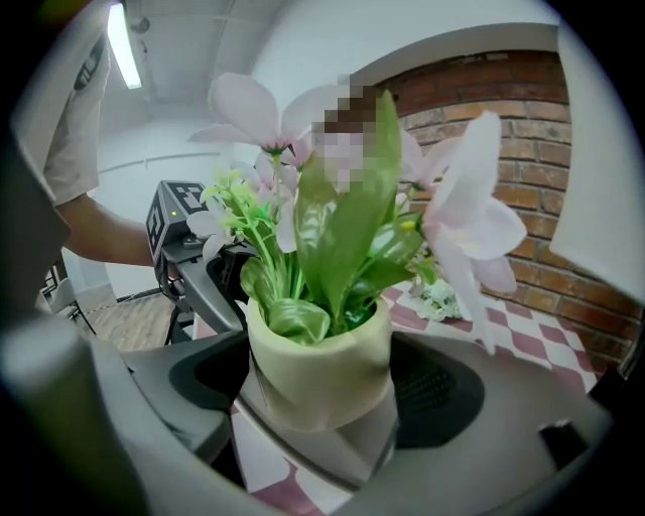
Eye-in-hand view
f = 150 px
Question: What is the Euclidean distance between the spot at pixel (x=403, y=312) and the cream pot at (x=317, y=363), in millimeters? Number only.
Answer: 303

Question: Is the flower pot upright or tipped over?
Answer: The flower pot is upright.

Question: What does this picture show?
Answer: A wrist or hand-held camera view shows gripper jaws around a light-coloured pot of pale pink flowers and green leaves, with a checked cloth and a brick wall behind.

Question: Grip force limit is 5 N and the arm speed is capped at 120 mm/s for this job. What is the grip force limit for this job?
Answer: The grip force limit is 5 N.

Question: For this image, is the cream pot at (x=317, y=363) less than 40 millimetres away from the camera?
Answer: nope

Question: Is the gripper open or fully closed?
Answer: The gripper is open, with its jaws apart on either side of the pot.

Question: I'd like the distance from the camera to the spot at pixel (x=391, y=298). Use millimeters. Number only.
Answer: 347

